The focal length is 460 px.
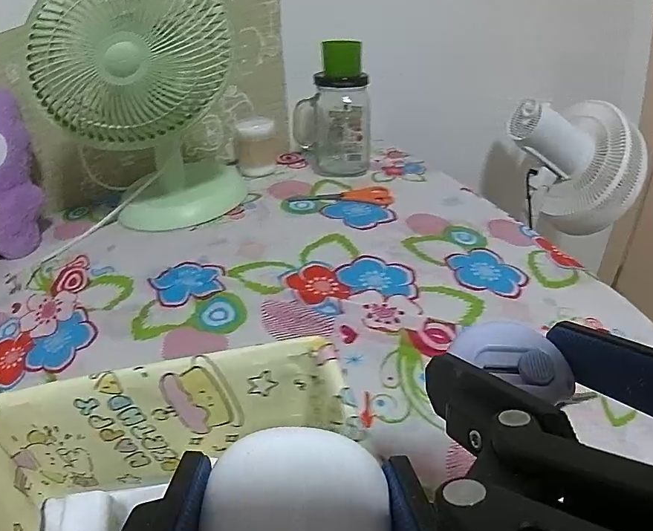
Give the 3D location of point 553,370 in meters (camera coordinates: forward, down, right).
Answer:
(0.129, 0.030, 0.072)

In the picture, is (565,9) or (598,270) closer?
(565,9)

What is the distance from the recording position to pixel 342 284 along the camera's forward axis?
41.2 centimetres

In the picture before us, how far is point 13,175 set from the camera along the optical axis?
0.45 m

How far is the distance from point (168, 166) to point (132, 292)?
7.61 inches

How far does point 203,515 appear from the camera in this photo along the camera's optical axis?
90 millimetres

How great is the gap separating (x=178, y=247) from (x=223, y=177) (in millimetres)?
146

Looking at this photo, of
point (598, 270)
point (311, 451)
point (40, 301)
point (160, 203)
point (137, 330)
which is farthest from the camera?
point (598, 270)

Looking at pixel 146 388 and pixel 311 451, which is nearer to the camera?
pixel 311 451

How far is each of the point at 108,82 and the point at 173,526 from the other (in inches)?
15.93

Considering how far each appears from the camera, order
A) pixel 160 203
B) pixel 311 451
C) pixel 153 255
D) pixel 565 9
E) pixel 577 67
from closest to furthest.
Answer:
pixel 311 451 → pixel 153 255 → pixel 160 203 → pixel 565 9 → pixel 577 67

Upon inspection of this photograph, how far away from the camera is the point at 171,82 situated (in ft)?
1.29

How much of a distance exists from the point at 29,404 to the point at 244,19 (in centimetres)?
58.8

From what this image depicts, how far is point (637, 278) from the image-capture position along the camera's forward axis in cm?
118.4

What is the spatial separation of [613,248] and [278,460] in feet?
4.83

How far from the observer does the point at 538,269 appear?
43.8 centimetres

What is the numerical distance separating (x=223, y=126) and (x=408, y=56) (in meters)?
0.34

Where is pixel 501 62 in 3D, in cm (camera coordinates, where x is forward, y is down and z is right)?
(80.9, -41.9, 34.9)

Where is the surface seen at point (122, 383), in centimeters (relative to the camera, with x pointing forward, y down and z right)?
(18.9, 5.2, -9.3)

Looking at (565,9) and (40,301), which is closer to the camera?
(40,301)

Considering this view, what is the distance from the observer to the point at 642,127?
1.04 metres

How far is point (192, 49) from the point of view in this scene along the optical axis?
387 mm

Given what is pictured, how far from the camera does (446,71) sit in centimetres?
77.4
